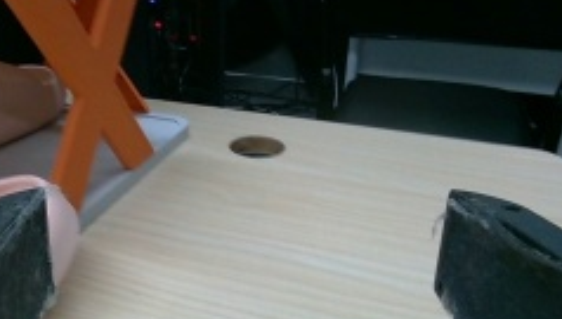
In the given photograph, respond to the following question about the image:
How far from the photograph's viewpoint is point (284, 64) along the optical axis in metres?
2.475

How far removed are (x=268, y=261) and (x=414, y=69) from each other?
66.54 inches

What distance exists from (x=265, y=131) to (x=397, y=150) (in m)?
0.120

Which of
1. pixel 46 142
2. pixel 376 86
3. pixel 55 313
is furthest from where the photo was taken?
pixel 376 86

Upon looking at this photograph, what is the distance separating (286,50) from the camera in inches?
96.46

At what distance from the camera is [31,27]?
0.250m

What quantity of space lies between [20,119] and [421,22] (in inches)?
30.93

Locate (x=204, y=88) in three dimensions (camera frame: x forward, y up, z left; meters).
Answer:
(2.247, 0.311, 0.341)

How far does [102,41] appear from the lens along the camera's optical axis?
0.312 meters

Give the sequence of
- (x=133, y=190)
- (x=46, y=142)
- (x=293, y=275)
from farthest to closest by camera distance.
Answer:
(x=46, y=142) → (x=133, y=190) → (x=293, y=275)

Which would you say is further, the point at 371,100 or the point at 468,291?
the point at 371,100

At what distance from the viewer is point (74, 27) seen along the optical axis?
282 millimetres

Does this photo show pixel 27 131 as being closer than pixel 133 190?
No

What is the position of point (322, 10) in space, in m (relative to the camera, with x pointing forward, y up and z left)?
(2.263, 0.630, -0.165)

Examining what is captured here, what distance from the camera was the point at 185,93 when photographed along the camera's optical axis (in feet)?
7.496

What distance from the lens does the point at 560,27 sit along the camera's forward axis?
950mm

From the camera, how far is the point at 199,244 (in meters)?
0.317

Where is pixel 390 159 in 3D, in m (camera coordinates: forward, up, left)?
(0.456, -0.001, -0.090)

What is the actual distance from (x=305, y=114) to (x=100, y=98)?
79.19 inches

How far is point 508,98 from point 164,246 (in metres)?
1.208

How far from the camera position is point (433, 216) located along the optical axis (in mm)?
372

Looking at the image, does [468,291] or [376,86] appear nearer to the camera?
[468,291]

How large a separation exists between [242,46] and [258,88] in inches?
8.59
